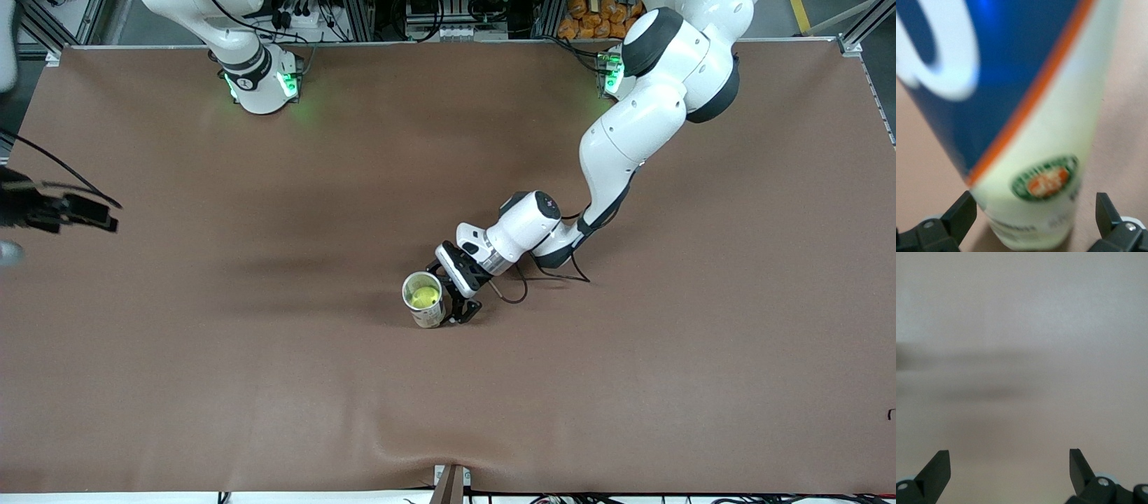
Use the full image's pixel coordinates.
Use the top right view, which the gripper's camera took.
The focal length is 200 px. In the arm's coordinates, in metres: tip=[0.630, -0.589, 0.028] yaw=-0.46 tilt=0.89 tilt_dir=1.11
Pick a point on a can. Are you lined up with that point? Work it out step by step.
Can: pixel (1021, 116)
Spot straight below the gripper: (1038, 217)
Error right in the image ≈ 0.004 m
Error up in the image ≈ -0.028 m (measured in the arm's xy plane; from this camera angle, the point appears above the landing spot)
Image right, in the arm's axes = (cos(yaw), sin(yaw)) = (cos(-0.46), sin(-0.46)) = (0.896, -0.444)
Image up, in the arm's axes = (-sin(yaw), cos(yaw)) = (0.444, 0.896)
Move = error right * image right + error up * image up = 0.004 * (0.896, -0.444) + (-0.028) * (0.444, 0.896) = (-0.009, -0.027) m
Target = tip + move = (0.630, -0.589) + (-0.009, -0.027) = (0.621, -0.616) m
Distance to move = sqrt((-0.009)^2 + (-0.027)^2) = 0.028 m
Lined up (within 0.02 m)? 0.028 >= 0.02, so no
